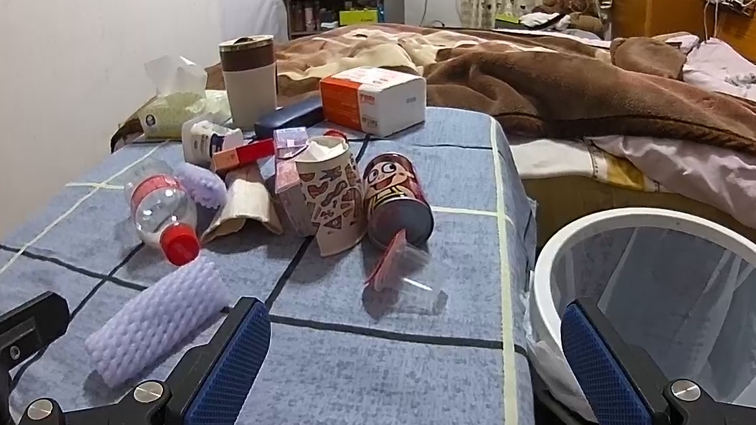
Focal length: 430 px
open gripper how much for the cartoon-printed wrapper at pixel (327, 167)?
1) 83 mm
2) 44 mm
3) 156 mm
2) 44 mm
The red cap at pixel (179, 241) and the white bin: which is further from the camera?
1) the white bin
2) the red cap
1) the white bin
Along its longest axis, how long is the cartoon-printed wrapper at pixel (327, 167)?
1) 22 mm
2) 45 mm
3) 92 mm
3) 92 mm
